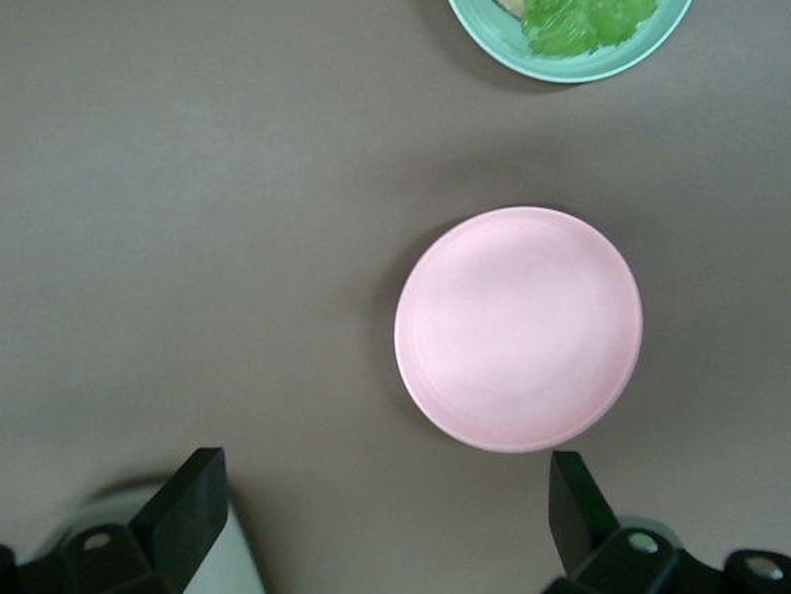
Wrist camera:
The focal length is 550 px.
**Question:** What planar nudge makes the fingers point straight at the mint-green bowl located at column 489, row 24?
**Answer:** It needs 2.4 inches to the right and 8.9 inches up.

**Question:** Across and up/down, how far is the pink plate located at column 520, row 311 from where the TCP is pointing?
**Answer:** Correction is 3.6 inches to the right and 0.3 inches up.

**Question:** By how much should the gripper move forward to bring its tips level with the pink plate located at column 520, row 311?
**Answer:** Close to 11.6 inches.

**Question:** i need the depth for the mint-green bowl located at column 489, row 24
**Answer:** The mint-green bowl located at column 489, row 24 sits about 16.0 inches away.

